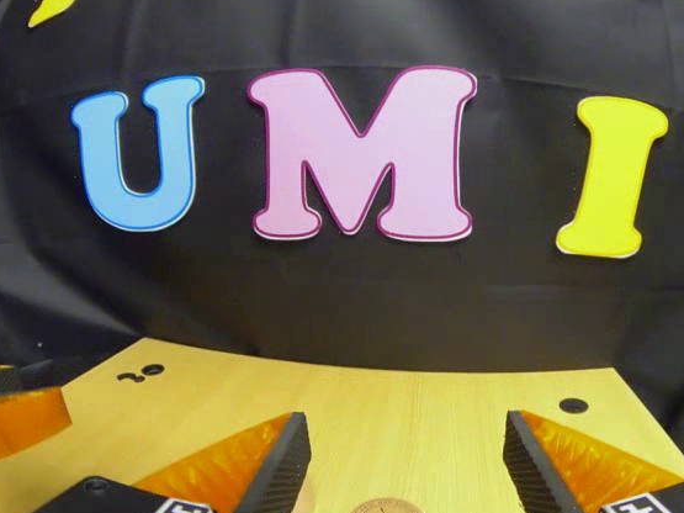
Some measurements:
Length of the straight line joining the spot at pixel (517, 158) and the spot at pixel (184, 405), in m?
~0.762 meters
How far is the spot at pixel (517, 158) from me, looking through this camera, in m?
~0.563 meters
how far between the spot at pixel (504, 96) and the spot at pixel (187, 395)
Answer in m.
~0.823 meters
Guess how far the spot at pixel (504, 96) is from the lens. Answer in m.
~0.529 meters
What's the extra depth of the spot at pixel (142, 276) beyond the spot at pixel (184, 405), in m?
~0.126 meters
